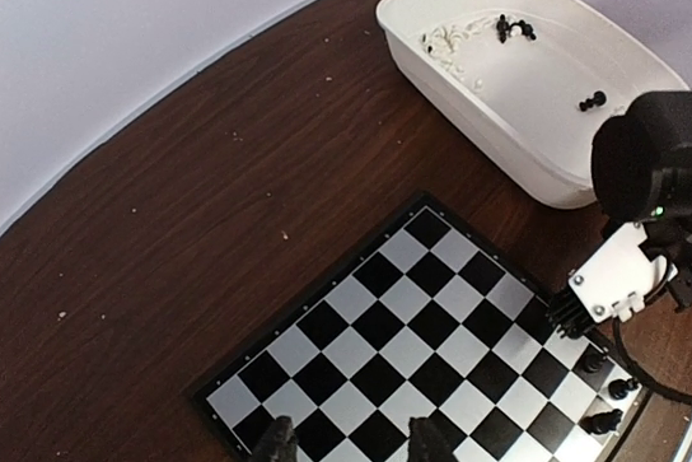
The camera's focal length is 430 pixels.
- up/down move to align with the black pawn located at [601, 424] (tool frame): down: 16.8 cm
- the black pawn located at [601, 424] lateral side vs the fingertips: right
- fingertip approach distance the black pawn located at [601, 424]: 11.3 cm
